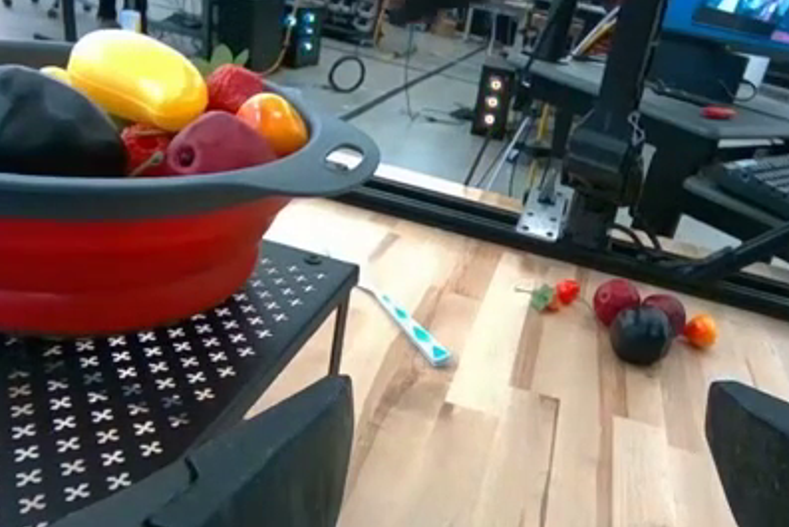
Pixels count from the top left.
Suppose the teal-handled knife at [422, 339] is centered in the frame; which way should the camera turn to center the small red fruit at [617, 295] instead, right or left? Right.
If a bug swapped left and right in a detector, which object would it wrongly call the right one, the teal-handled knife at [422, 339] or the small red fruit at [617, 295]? The teal-handled knife.
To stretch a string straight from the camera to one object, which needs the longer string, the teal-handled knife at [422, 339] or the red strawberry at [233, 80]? The teal-handled knife.
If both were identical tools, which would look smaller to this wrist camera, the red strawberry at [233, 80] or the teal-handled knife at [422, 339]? The teal-handled knife.
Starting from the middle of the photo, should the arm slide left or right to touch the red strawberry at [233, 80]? Left.
